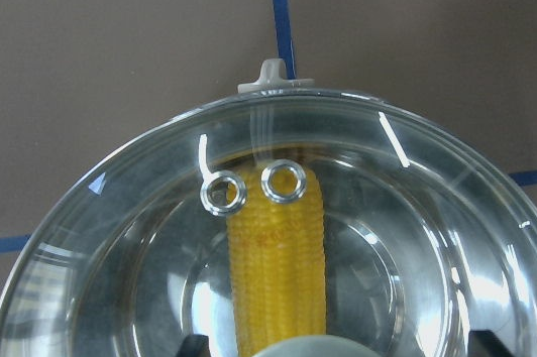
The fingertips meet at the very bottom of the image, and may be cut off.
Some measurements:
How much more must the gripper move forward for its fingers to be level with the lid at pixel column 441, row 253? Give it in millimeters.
Around 101 mm
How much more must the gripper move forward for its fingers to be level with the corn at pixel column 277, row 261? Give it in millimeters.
Around 74 mm
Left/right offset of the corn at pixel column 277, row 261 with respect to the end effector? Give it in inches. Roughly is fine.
Left by 1 in
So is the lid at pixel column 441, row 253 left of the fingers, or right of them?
Right
